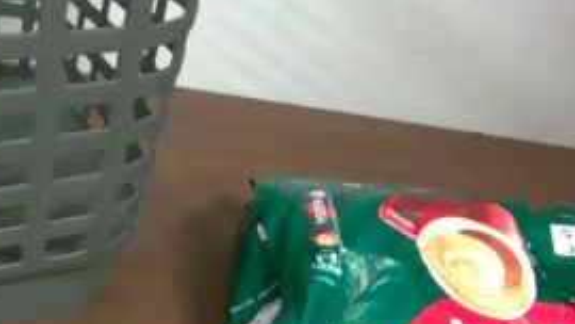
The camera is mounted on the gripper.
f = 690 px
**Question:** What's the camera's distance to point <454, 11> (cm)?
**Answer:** The picture puts point <454, 11> at a depth of 61.0 cm.

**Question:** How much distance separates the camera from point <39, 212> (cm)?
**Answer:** Point <39, 212> is at a depth of 28.3 cm.

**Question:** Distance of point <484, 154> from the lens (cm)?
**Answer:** The range from the camera to point <484, 154> is 62.3 cm.

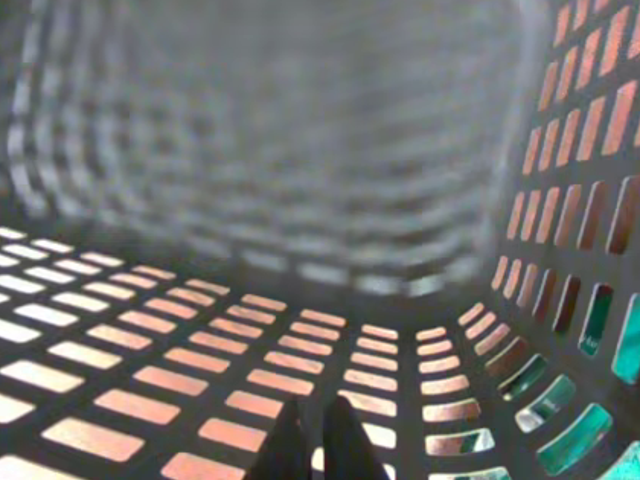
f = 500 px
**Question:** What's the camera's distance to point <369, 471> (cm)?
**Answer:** The picture puts point <369, 471> at a depth of 6.5 cm.

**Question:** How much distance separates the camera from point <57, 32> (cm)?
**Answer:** Point <57, 32> is at a depth of 44.3 cm.

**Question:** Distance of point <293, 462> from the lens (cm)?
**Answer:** The range from the camera to point <293, 462> is 6.8 cm.

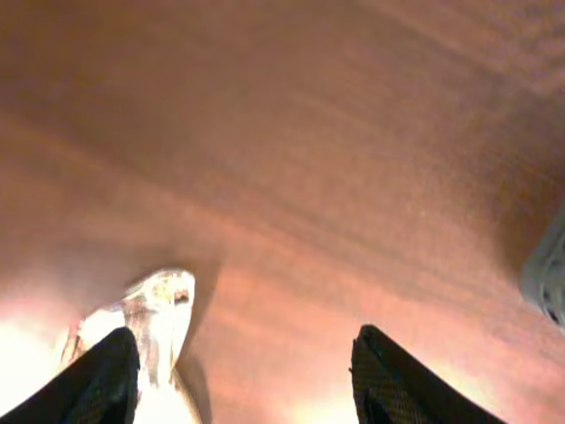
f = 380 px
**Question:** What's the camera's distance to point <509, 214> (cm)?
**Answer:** The picture puts point <509, 214> at a depth of 44.9 cm.

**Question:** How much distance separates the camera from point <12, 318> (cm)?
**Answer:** Point <12, 318> is at a depth of 37.7 cm.

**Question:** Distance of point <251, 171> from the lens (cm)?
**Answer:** The range from the camera to point <251, 171> is 40.9 cm.

